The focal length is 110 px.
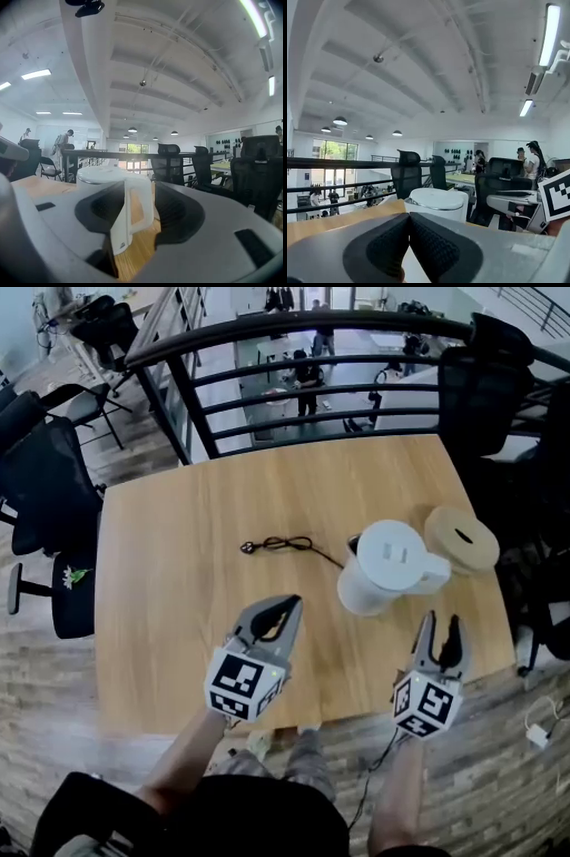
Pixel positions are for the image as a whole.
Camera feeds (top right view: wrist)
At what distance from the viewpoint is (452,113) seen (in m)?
5.908

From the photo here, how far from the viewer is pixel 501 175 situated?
2.953ft

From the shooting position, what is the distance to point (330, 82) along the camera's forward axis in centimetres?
296.5

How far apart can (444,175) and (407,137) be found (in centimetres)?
501.9

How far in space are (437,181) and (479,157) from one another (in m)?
2.600

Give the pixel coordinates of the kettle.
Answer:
[433, 202]

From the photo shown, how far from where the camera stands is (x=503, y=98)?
3968mm

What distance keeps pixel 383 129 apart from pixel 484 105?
227.30 inches

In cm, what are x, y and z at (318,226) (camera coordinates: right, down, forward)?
(-45.4, 35.6, 26.5)

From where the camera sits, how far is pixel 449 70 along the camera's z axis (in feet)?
10.492

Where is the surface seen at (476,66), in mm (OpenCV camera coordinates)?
(1269, -1911, 2661)

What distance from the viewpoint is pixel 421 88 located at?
4.328 m

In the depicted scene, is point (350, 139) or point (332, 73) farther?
point (350, 139)

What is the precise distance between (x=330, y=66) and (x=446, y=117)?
5387 millimetres

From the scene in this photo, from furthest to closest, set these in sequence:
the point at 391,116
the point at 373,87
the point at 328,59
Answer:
the point at 391,116
the point at 373,87
the point at 328,59

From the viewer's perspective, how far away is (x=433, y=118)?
20.460ft

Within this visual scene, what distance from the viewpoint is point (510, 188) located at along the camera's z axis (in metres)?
0.877

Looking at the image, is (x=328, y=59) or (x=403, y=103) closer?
(x=328, y=59)
